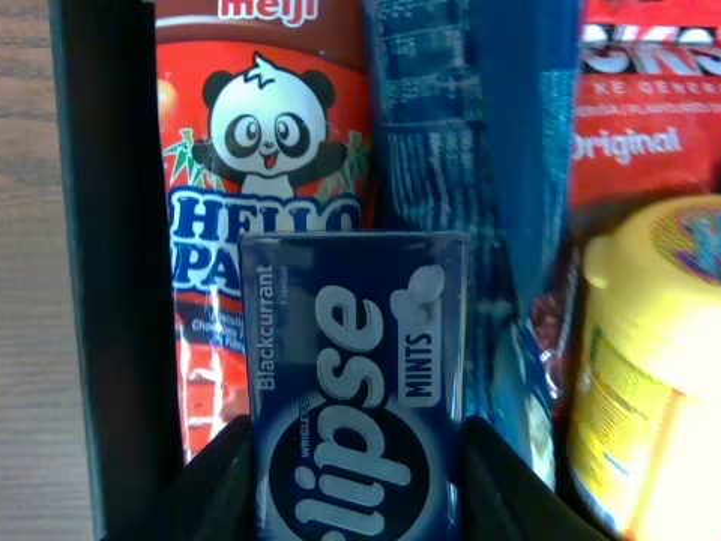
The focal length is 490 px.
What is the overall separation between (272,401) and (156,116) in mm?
93

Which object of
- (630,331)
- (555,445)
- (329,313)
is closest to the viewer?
(329,313)

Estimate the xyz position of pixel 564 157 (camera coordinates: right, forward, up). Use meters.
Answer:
(0.039, 0.095, 0.022)

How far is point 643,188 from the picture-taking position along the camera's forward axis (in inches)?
4.83

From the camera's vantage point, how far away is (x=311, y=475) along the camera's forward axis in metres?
0.077

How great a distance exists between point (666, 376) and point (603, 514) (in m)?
0.056

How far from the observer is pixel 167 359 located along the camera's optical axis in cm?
13.5

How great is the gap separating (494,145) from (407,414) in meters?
0.053

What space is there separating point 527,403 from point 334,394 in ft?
0.172

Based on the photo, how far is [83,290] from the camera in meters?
0.098

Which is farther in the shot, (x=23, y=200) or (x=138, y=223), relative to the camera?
(x=23, y=200)

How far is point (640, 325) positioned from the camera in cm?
10.3

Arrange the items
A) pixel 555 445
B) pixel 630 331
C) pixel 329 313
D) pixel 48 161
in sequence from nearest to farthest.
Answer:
pixel 329 313 → pixel 630 331 → pixel 555 445 → pixel 48 161

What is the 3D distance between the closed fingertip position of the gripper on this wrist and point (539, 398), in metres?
0.045

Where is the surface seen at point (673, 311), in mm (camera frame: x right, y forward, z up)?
(63, 98, -8)

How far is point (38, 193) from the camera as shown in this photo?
0.168m

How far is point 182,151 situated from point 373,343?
0.246ft

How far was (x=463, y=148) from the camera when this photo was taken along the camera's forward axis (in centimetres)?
9.5

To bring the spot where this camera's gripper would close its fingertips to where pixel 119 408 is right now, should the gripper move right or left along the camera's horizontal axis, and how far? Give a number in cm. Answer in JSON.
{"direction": "left", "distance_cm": 5.3}

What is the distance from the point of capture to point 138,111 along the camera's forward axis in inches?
4.83

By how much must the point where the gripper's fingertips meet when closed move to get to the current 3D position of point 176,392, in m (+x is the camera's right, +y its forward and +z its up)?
(-0.049, 0.040, 0.000)

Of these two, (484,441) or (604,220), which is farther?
(604,220)

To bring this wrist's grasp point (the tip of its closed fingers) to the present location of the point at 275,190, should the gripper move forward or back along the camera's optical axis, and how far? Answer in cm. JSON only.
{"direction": "forward", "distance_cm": 2.2}

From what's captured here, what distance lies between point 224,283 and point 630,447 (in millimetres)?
107

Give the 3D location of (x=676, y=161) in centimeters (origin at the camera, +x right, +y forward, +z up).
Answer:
(8.0, 12.4, 2.8)

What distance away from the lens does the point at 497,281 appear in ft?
0.330

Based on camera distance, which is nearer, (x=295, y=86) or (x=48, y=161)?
(x=295, y=86)
